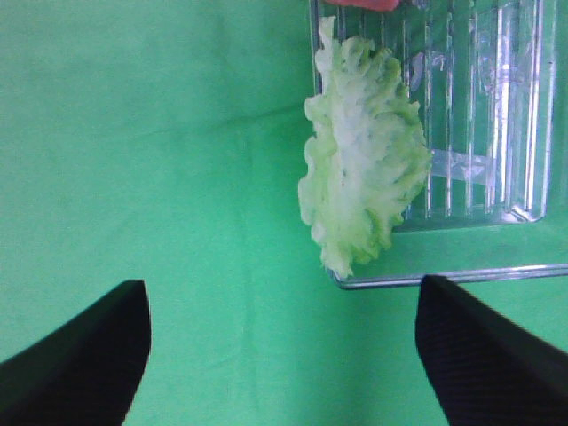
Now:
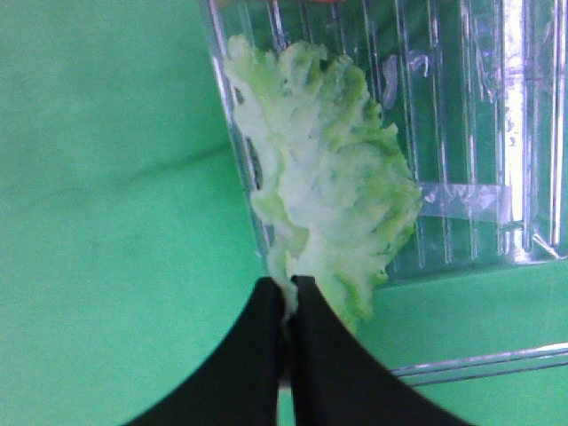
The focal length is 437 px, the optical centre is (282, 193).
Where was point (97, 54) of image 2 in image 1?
[211, 30]
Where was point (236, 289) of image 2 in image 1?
[282, 224]
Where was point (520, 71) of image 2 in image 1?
[507, 74]
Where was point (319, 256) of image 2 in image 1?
[356, 190]
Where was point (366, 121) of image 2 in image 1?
[397, 97]
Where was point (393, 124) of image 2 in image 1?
[416, 102]
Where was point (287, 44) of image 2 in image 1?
[347, 37]
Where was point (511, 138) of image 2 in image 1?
[499, 123]
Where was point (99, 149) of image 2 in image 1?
[199, 101]
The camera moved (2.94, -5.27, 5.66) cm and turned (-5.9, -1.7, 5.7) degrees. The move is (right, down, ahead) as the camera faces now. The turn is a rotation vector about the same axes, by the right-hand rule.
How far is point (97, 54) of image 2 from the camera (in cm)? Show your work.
Match in image 1: (211, 30)
Lens distortion: small
With the camera's turn undone = (211, 30) rotated by (5.9, 1.7, -5.7) degrees = (203, -15)
Shift in x = 203 − 97 = 106 px
Pixels from centre = 203 − 282 = -79 px
Depth = (focal length × move right − pixels from centre × move ahead) / shift = (437 × 2.94 − (-79) × 5.66) / 106 = (1284.78 − (-447.14)) / 106 = 1731.92 / 106 = 16.3 cm
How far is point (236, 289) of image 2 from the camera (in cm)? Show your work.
Match in image 1: (282, 224)
Lens distortion: small
With the camera's turn undone = (282, 224) rotated by (5.9, 1.7, -5.7) degrees = (296, 178)
Shift in y = 178 − 289 = -111 px
Pixels from centre = 178 − 193 = -15 px
Depth = (focal length × move down − pixels from centre × move ahead) / shift = (437 × (-5.27) − (-15) × 5.66) / (-111) = (-2302.99 − (-84.9)) / (-111) = -2218.09 / (-111) = 20.0 cm
